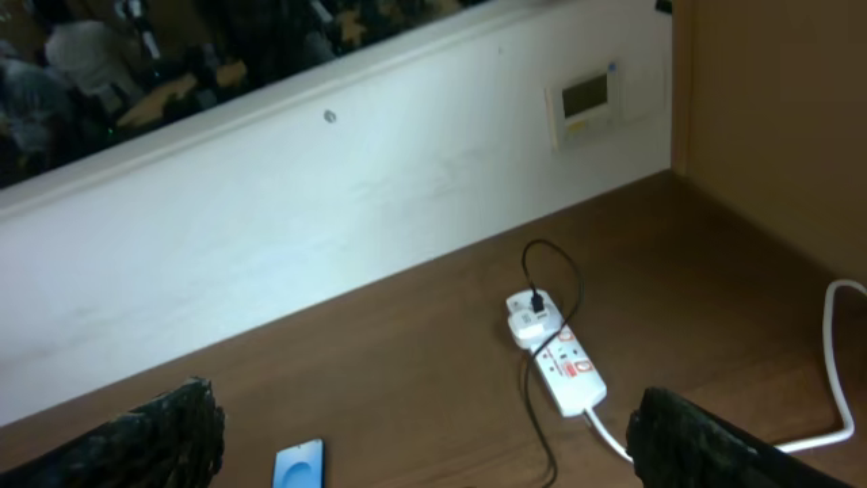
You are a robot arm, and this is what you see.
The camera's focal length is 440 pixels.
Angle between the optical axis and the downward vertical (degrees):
52 degrees
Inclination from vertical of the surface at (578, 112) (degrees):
0 degrees
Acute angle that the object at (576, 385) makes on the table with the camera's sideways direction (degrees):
73 degrees
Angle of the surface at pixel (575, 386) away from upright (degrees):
88 degrees
